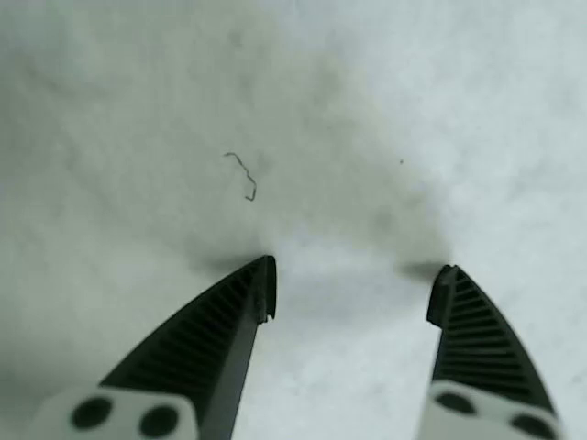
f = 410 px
As for the surface at (488,320) and the surface at (501,292), the farther away is the surface at (501,292).
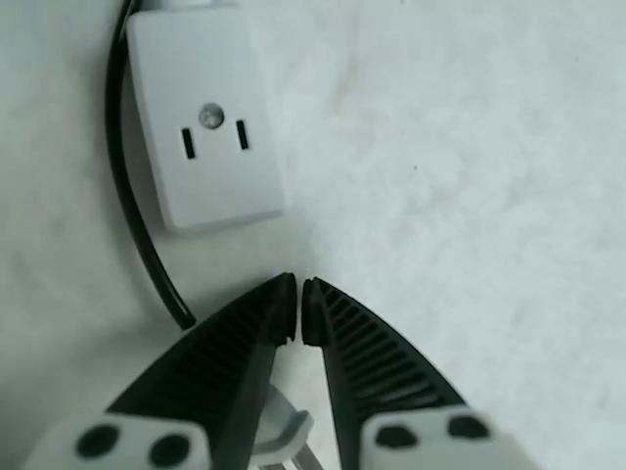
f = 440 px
As for the surface at (576,406) and the surface at (6,92), the farther away is the surface at (576,406).
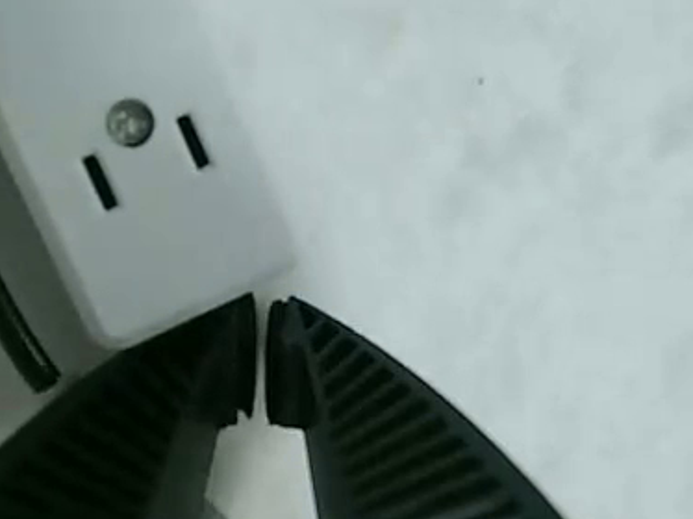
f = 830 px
As for the surface at (327,393) and the surface at (412,143), the farther away is the surface at (412,143).
